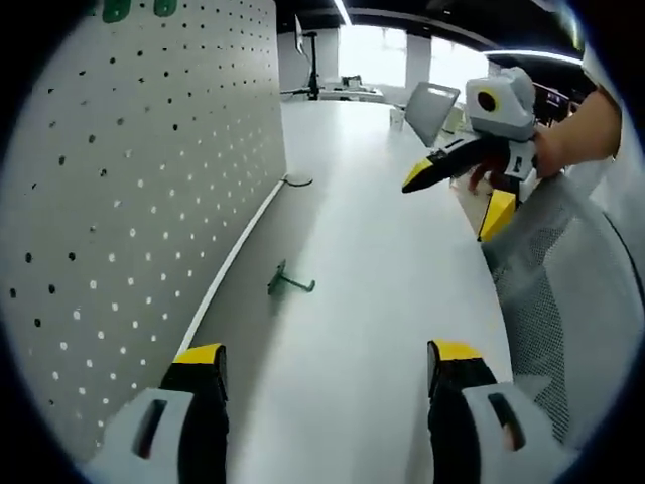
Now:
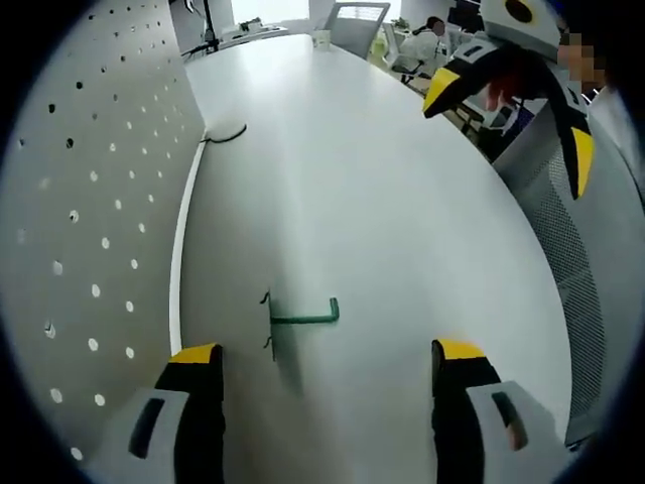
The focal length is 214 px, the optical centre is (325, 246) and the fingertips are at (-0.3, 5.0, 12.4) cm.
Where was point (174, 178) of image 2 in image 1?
[249, 198]
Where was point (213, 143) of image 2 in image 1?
[287, 185]
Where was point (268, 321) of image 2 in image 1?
[276, 277]
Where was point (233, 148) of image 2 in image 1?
[299, 194]
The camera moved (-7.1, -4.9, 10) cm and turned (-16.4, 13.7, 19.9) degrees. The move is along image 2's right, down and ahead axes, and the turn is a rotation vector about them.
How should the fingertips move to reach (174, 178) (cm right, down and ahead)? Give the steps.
Match in image 1: (249, 198)
Lens distortion: too large to triangulate
Depth ≈ 14.7 cm
Right of the camera ≈ -13.3 cm
Down from the camera ≈ -6.0 cm
Offset = (right, down, depth) - fingertips = (-13.3, -6.0, 14.7) - (-0.3, 5.0, 12.4) = (-13.0, -11.0, 2.3) cm
Would the fingertips close on that exact spot? no
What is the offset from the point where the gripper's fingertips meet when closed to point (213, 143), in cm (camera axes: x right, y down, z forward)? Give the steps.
Match in image 1: (287, 185)
Lens distortion: too large to triangulate
Depth ≈ 21.8 cm
Right of the camera ≈ -14.0 cm
Down from the camera ≈ -12.9 cm
Offset = (right, down, depth) - fingertips = (-14.0, -12.9, 21.8) - (-0.3, 5.0, 12.4) = (-13.7, -17.9, 9.4) cm
Would the fingertips close on that exact spot? no
